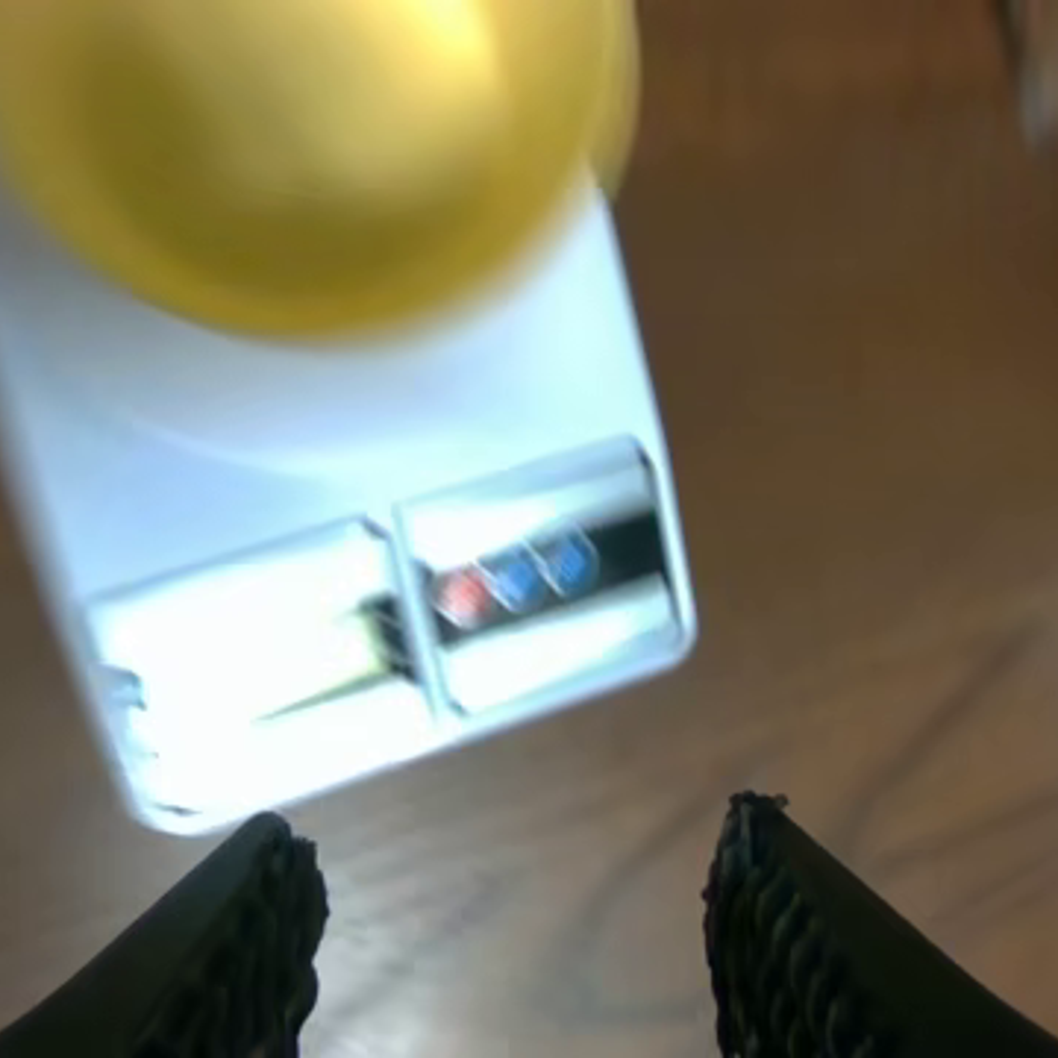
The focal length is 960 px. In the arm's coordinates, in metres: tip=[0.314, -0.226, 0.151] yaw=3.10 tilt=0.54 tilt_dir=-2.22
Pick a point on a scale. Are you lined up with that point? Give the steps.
Scale: at (354, 539)
Where the gripper would land: (321, 656)
Offset right in the image ≈ 0.007 m
Offset up in the image ≈ 0.028 m
Image right, in the arm's axes = (cos(yaw), sin(yaw)) = (cos(3.10), sin(3.10)) = (-0.999, 0.042)
Image up, in the arm's axes = (-sin(yaw), cos(yaw)) = (-0.042, -0.999)
Move = offset right × image right + offset up × image up = 0.007 × (-0.999, 0.042) + 0.028 × (-0.042, -0.999) = (-0.008, -0.028) m
New position = tip + move = (0.314, -0.226) + (-0.008, -0.028) = (0.306, -0.254) m
Length of the move = √((-0.008)² + (-0.028)²) = 0.029 m
Lined up (within 0.02 m)? 0.029 ≥ 0.02, so no
